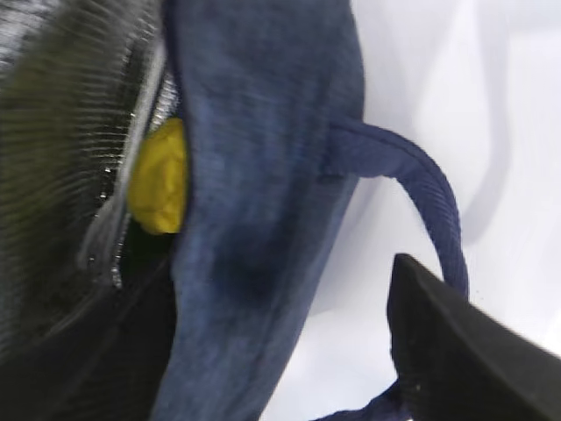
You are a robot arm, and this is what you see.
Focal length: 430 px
Pixel (149, 353) has a depth from the camera of 10 cm.
In this photo, of pixel (545, 238) and pixel (408, 369), the more distant one is pixel (545, 238).
From where the picture was taken, pixel (504, 214) is about 27 cm away.
The photo places pixel (537, 136) at a depth of 27 cm.
Along the camera's viewing axis, pixel (531, 294) is 26 cm out.
Seen from the camera, pixel (376, 68) lies at a depth of 32 cm.
